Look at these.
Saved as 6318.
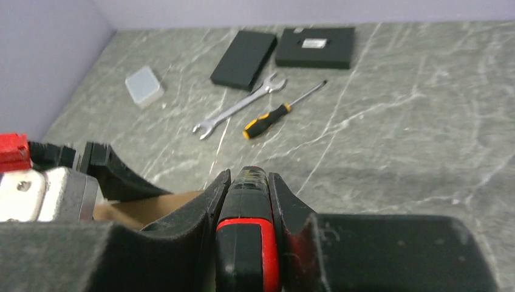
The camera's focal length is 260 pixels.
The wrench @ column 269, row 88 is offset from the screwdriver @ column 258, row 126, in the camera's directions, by 22 millimetres to the right, 85 millimetres up and 62 millimetres forward.
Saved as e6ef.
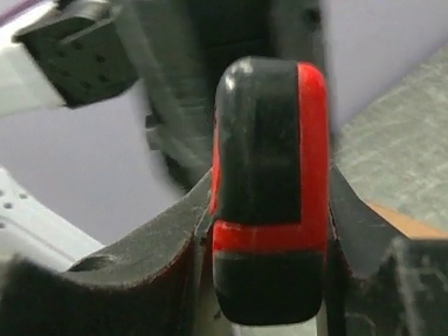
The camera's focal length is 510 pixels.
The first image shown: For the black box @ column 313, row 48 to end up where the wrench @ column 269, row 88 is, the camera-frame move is 94 millimetres to the left, 84 millimetres down and 1 millimetre back.
